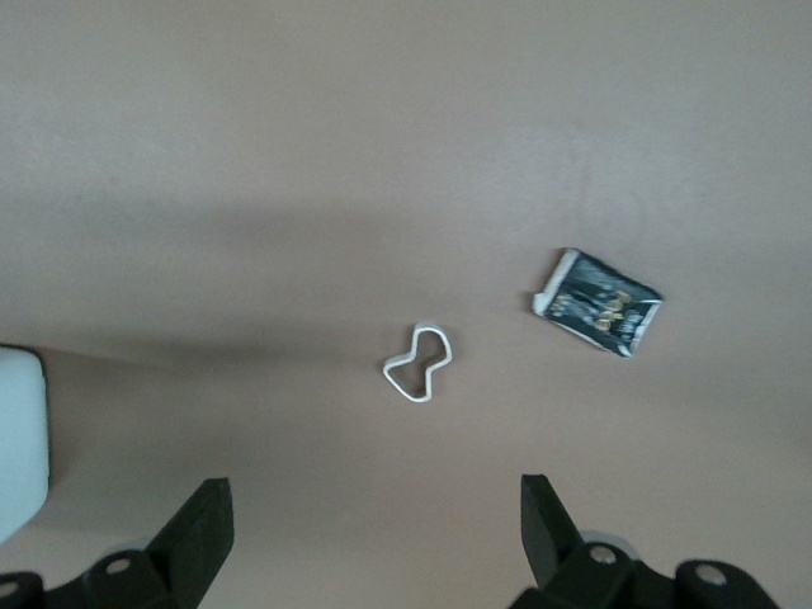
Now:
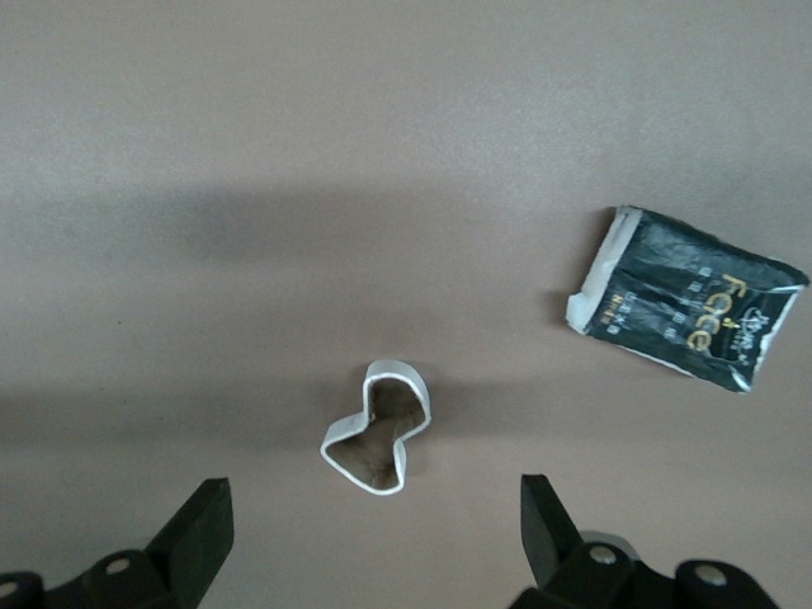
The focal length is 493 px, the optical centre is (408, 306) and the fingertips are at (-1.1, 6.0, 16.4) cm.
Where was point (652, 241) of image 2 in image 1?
[581, 268]
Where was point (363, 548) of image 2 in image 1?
[401, 436]
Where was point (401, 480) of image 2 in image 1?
[429, 393]
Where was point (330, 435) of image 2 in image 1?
[389, 363]
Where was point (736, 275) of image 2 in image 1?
[624, 291]
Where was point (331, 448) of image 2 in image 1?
[391, 370]
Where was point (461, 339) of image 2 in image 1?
[471, 314]
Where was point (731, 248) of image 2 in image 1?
[623, 276]
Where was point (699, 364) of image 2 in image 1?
[602, 338]
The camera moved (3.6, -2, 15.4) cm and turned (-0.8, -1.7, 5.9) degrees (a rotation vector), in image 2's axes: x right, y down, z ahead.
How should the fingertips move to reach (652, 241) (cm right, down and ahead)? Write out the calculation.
Same point in image 1: (581, 268)
Lens distortion: small
With the camera's turn undone = (581, 268) rotated by (0.8, 1.7, -5.9) degrees = (593, 242)
Parallax in x = 593 − 652 = -59 px
Pixels from centre = 593 − 408 = 185 px
Depth = (focal length × move right − pixels from centre × move ahead) / parallax = (493 × 3.6 − 185 × 15.4) / (-59) = (1774.8 − 2849) / (-59) = -1074.2 / (-59) = 18.2 cm
Right of the camera = (x − centre x) × depth / focal length = (652 − 408) × 18.2 / 493 = 9.0 cm
Down from the camera = (y − centre y) × depth / focal length = (241 − 306) × 18.2 / 493 = -2.4 cm
Offset = (right, down, depth) − fingertips = (9.0, -2.4, 18.2) − (-1.1, 6.0, 16.4) = (10.1, -8.4, 1.8) cm
Between the fingers? no
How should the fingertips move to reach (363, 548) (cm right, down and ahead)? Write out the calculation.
Same point in image 1: (401, 436)
Lens distortion: small
With the camera's turn undone = (401, 436) rotated by (0.8, 1.7, -5.9) degrees = (429, 428)
Parallax in y = 428 − 548 = -120 px
Pixels from centre = 428 − 306 = 122 px
Depth = (focal length × move down − pixels from centre × move ahead) / parallax = (493 × (-2) − 122 × 15.4) / (-120) = (-986 − 1878.8) / (-120) = -2864.8 / (-120) = 23.9 cm
Right of the camera ≈ -2.2 cm
Down from the camera ≈ 11.9 cm
Offset = (right, down, depth) − fingertips = (-2.2, 11.9, 23.9) − (-1.1, 6.0, 16.4) = (-1.1, 5.9, 7.5) cm
Between the fingers? no
